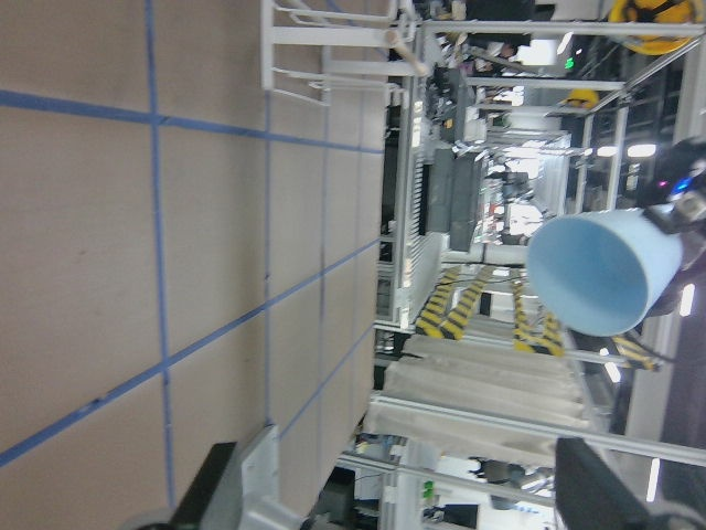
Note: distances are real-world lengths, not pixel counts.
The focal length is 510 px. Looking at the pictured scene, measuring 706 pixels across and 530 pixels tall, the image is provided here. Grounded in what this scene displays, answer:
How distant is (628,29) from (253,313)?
5.310ft

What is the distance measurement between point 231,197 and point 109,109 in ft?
0.689

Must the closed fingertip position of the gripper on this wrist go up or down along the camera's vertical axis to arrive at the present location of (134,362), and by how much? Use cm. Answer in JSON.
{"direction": "down", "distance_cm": 3.0}

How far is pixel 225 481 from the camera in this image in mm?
128

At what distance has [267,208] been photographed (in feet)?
2.324

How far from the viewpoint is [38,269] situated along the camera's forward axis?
0.358 metres

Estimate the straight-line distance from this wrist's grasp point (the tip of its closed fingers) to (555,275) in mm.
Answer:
307

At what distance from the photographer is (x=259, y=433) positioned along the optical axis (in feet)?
2.534

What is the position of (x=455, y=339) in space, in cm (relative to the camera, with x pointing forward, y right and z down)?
(201.8, 39.1, 28.6)

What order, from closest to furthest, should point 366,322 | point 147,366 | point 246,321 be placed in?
point 147,366 → point 246,321 → point 366,322

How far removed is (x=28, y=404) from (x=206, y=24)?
0.390 meters

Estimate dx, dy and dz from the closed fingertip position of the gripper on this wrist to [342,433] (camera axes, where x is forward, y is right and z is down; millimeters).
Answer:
(1091, -45, 349)

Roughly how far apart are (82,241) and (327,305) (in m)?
0.658

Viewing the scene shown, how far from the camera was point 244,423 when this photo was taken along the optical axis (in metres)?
0.712

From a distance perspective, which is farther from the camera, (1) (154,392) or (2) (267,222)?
(2) (267,222)

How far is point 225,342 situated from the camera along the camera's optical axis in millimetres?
636

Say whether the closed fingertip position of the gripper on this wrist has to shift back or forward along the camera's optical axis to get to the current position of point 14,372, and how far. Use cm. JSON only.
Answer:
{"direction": "forward", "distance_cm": 18.9}

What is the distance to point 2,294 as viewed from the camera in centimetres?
33.4

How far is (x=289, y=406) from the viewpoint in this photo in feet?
2.874

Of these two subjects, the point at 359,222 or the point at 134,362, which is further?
the point at 359,222

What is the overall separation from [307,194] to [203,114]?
32.5cm

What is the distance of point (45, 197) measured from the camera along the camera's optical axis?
358mm

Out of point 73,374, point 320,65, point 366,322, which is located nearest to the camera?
point 73,374

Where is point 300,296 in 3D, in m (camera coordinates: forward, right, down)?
(0.875, -0.095, 0.050)

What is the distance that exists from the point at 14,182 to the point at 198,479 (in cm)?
30.0

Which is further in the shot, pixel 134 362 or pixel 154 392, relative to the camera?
pixel 154 392

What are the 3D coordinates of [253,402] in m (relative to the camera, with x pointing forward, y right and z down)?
(0.734, -0.147, 0.194)
